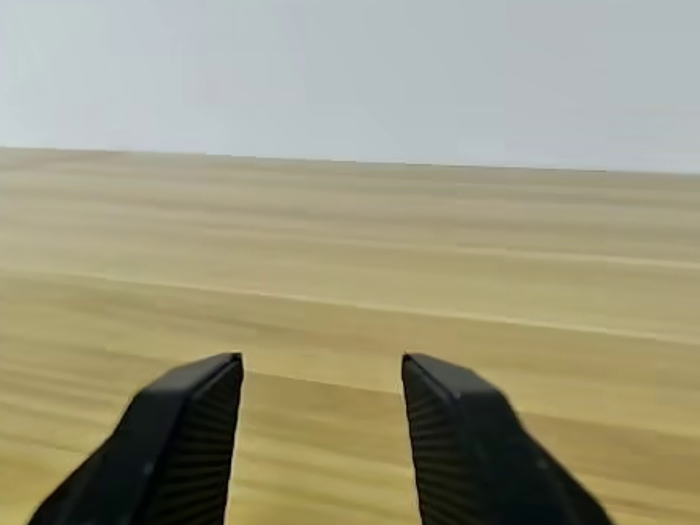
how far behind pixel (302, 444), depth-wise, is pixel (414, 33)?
374 millimetres
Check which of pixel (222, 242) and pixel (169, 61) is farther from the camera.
pixel (169, 61)
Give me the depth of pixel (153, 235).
366 millimetres
